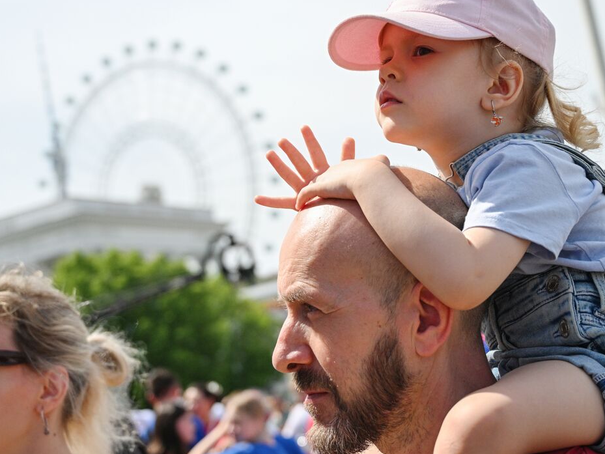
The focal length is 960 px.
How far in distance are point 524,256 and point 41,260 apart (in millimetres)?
75351

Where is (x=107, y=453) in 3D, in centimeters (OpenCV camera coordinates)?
(-75, 87, 374)

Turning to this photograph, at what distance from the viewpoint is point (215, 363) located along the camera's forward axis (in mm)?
53439

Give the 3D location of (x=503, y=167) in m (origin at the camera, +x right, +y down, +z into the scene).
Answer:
(0.41, -0.12, 1.93)

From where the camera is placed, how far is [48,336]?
11.4 ft

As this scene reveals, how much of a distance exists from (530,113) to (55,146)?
6979 cm

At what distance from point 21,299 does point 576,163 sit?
2188mm

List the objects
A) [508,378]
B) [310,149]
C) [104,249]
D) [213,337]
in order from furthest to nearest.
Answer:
[104,249] → [213,337] → [310,149] → [508,378]

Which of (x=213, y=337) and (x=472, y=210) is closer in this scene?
(x=472, y=210)

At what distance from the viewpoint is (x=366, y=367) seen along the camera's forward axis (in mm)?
1897

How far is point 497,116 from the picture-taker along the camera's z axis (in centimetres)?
216

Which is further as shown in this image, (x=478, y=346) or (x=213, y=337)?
(x=213, y=337)

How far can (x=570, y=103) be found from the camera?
2.39 metres

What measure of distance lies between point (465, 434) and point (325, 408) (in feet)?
0.97

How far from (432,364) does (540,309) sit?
0.81ft

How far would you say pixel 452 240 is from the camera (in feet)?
5.92

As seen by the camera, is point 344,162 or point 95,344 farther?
point 95,344

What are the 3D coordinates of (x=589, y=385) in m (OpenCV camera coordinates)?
(0.55, 0.30, 1.82)

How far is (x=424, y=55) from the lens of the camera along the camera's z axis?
2.16 m

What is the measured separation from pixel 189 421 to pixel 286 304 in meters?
7.00

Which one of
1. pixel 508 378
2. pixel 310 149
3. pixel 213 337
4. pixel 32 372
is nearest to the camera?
pixel 508 378

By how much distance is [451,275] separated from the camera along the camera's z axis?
70.3 inches

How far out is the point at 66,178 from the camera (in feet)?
225
